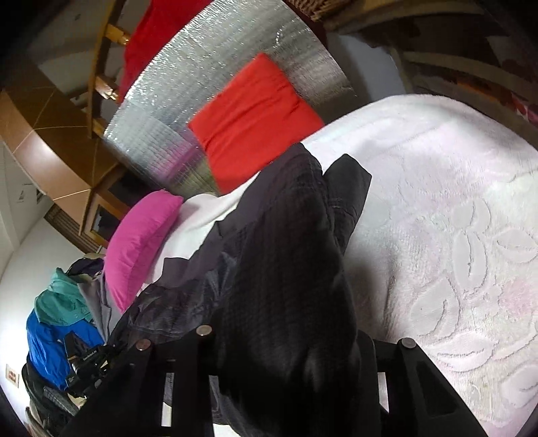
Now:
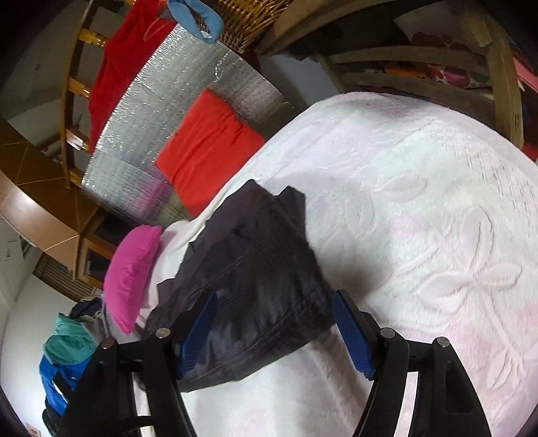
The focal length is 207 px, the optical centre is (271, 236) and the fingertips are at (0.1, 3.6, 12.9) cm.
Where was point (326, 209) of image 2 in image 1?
[427, 241]
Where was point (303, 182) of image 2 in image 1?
[390, 191]
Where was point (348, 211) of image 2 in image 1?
[456, 255]
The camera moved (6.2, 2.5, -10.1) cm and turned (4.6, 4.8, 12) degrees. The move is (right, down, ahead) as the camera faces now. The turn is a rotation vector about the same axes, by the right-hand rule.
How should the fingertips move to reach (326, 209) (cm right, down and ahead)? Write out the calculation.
In image 1: (427, 241)
Lens distortion: too large to triangulate
Estimated depth: about 27.2 cm
Right of the camera: about 7.4 cm
Down from the camera: about -3.6 cm
Offset = (right, down, depth) - fingertips = (7.4, -3.6, 27.2) - (0.1, 3.6, 12.9) = (7.3, -7.2, 14.3) cm
Would the fingertips close on that exact spot? no
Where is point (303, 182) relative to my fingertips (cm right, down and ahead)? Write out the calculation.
In image 1: (390, 191)
Lens distortion: too large to triangulate
Estimated depth: about 33.8 cm
Right of the camera: about 5.3 cm
Down from the camera: about -9.1 cm
Offset = (right, down, depth) - fingertips = (5.3, -9.1, 33.8) - (0.1, 3.6, 12.9) = (5.2, -12.7, 20.9) cm
Would the fingertips close on that exact spot? no
